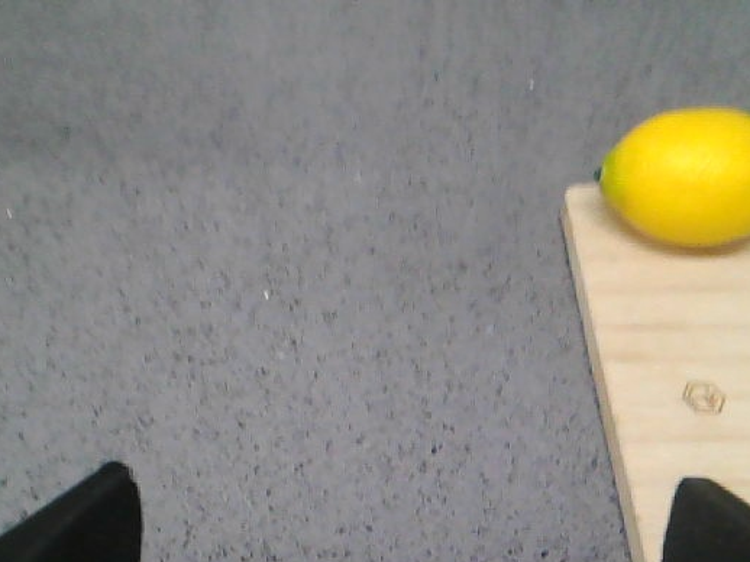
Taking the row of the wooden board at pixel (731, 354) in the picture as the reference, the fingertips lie below it.
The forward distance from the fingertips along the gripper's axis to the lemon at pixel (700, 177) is 22.3 cm.
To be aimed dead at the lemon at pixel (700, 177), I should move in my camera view up.
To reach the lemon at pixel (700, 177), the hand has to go right.
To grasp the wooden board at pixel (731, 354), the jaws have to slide right.
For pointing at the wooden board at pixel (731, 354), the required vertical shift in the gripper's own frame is down.
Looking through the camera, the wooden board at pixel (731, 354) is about 32.3 cm away.
